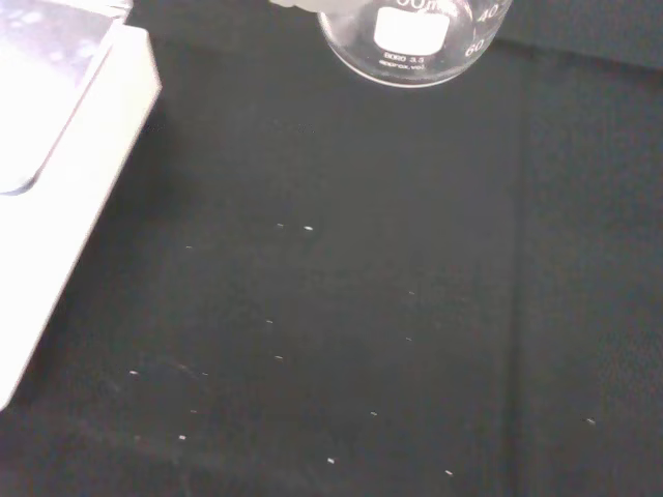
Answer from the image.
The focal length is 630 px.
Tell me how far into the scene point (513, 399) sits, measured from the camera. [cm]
35.1

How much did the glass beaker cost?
The photo doesn't show what the beaker cost, so I can't tell.

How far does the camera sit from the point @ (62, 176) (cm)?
32.7

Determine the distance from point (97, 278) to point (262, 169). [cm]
12.3

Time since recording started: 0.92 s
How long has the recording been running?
The recording has been running for 0.92 seconds.

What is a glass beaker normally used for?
It is normally used for holding, mixing and roughly measuring liquids.

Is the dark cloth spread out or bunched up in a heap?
Spread out

